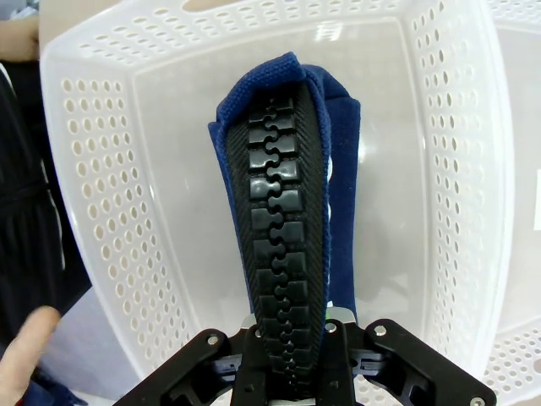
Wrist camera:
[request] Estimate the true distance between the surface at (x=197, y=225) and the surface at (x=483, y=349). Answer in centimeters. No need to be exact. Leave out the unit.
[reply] 20
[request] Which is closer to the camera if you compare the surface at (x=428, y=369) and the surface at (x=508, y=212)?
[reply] surface at (x=428, y=369)
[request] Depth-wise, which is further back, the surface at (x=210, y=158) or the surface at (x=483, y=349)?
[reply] surface at (x=210, y=158)
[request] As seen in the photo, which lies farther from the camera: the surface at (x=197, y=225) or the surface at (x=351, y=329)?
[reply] surface at (x=197, y=225)
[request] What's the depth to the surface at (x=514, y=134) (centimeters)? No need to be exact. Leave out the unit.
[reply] 17
